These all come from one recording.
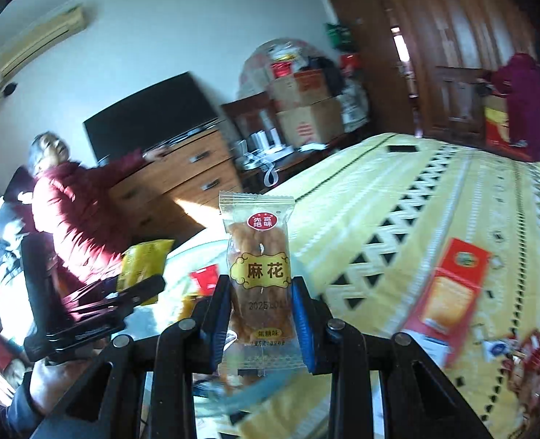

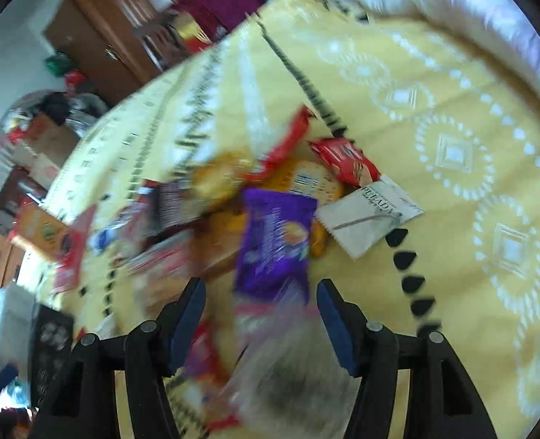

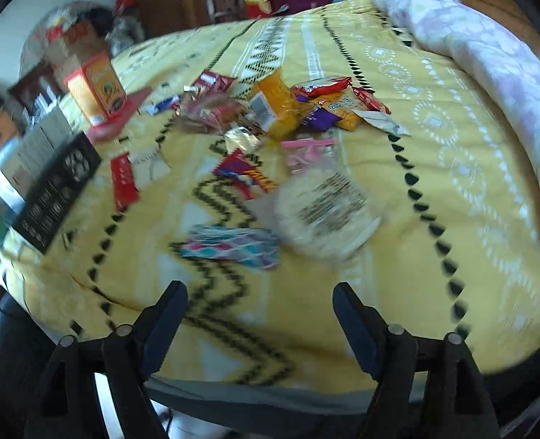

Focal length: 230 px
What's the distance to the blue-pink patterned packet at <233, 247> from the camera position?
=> Depth: 0.5 feet.
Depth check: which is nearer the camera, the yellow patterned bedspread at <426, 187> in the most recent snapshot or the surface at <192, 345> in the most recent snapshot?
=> Looks like the surface at <192, 345> in the most recent snapshot.
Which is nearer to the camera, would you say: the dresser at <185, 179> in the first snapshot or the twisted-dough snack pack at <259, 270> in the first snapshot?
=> Going with the twisted-dough snack pack.
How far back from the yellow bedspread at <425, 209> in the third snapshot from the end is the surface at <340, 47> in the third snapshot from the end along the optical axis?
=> About 4.5 feet.
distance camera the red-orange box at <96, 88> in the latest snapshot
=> Approximately 0.9 feet.
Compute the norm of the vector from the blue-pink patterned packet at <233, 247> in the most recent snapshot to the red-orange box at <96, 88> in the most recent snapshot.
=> Somewhere around 1.3 feet.
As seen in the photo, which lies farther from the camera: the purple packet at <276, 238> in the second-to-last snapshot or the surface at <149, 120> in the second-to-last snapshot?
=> The surface at <149, 120> in the second-to-last snapshot.
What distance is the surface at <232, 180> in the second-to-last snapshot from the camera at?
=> About 0.6 feet from the camera.
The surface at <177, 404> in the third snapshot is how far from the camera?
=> Depth: 0.4 feet.
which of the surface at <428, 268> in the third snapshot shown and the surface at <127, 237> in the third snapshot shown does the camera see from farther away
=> The surface at <127, 237> in the third snapshot shown is the more distant one.
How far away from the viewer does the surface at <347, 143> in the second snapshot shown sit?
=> About 0.6 feet.
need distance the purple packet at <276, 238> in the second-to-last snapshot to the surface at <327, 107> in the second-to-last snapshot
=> Around 0.6 feet.
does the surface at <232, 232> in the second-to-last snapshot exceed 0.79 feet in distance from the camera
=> no
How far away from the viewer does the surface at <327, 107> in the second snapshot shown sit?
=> The surface at <327, 107> in the second snapshot shown sits about 0.8 feet away.
